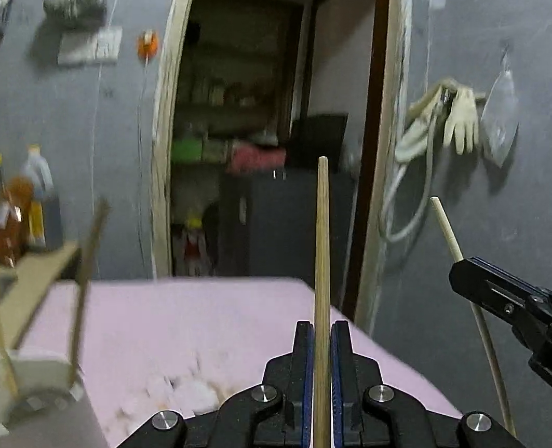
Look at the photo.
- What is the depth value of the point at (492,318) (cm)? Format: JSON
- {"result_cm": 71.9}
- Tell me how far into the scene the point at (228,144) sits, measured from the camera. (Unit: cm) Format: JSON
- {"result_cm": 201.1}
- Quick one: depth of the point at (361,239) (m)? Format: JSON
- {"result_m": 1.136}
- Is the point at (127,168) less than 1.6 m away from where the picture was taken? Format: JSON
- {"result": true}
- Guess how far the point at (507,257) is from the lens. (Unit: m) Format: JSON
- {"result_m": 0.689}
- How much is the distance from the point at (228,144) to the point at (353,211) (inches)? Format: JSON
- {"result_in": 39.0}
